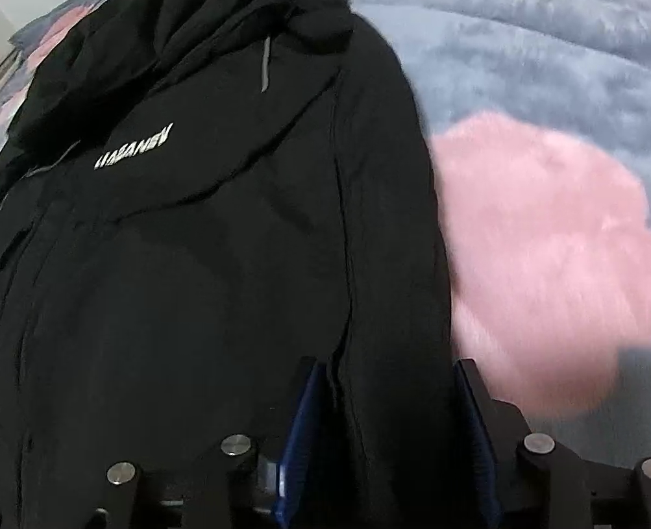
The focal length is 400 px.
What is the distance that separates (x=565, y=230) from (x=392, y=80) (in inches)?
4.51

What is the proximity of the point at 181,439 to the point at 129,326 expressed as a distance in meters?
0.060

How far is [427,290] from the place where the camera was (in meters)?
0.122

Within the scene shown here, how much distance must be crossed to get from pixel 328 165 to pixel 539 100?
0.350ft

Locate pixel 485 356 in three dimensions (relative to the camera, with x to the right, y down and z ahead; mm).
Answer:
(51, 30, 118)

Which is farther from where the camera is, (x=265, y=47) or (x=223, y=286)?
(x=265, y=47)

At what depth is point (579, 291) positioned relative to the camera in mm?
114

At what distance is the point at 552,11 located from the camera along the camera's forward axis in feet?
0.644

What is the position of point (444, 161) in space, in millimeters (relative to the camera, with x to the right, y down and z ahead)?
(49, -44, 158)

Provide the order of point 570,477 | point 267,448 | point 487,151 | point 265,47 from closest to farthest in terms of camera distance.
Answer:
point 570,477, point 267,448, point 487,151, point 265,47

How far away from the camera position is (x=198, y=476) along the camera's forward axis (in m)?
0.066

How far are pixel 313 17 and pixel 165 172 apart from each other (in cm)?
13.8

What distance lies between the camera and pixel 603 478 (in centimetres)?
5.6

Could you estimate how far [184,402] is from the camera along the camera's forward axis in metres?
0.132

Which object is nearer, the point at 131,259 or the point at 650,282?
the point at 650,282

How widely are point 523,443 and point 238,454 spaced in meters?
0.058

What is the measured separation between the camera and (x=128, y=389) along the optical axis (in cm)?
14.3

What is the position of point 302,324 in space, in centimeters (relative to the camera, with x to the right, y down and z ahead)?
(-0.8, 2.0, 13.4)

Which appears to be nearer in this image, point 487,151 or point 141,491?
point 141,491

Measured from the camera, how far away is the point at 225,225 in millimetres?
176

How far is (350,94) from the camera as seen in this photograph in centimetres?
18.8

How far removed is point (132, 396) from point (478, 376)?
0.424ft

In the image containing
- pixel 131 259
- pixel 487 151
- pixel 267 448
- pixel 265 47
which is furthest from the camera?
pixel 265 47
